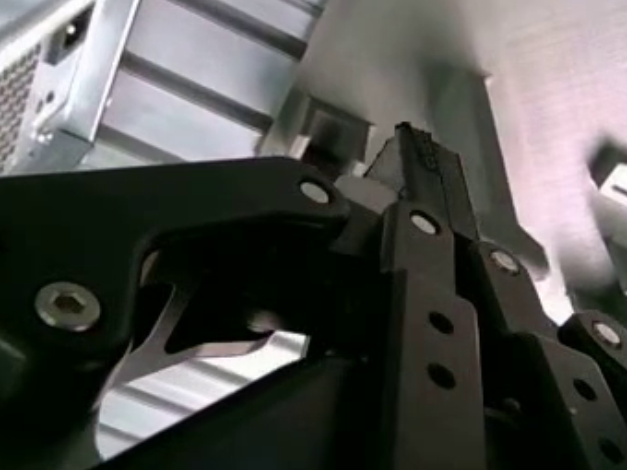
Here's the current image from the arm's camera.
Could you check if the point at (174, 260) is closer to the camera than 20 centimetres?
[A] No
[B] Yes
[B]
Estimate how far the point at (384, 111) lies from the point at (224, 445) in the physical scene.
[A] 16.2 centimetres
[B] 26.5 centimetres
[B]
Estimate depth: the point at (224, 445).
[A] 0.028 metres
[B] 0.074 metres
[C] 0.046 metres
[B]
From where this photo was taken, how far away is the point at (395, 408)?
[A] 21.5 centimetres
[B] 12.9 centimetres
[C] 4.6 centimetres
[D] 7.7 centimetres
[D]
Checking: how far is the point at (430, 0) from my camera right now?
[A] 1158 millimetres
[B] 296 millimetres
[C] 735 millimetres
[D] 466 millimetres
[B]
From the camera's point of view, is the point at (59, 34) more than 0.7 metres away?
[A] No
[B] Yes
[A]
